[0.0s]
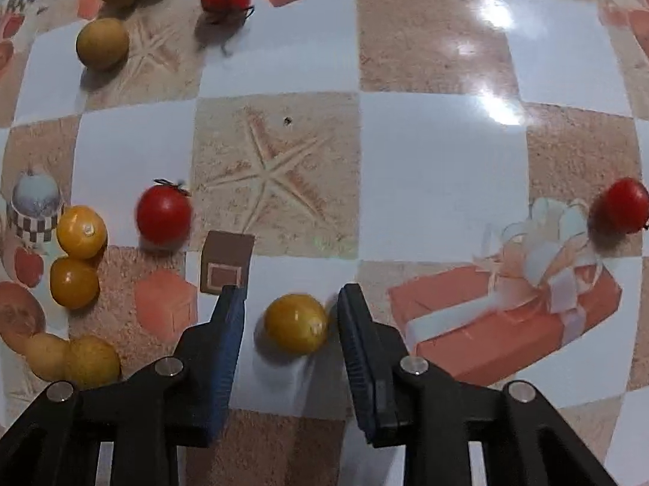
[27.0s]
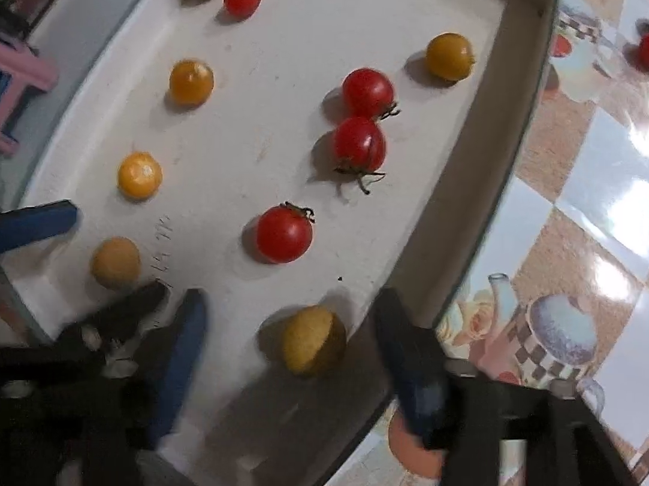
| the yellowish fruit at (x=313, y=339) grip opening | 26 mm |
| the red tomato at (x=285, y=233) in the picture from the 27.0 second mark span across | 23 mm |
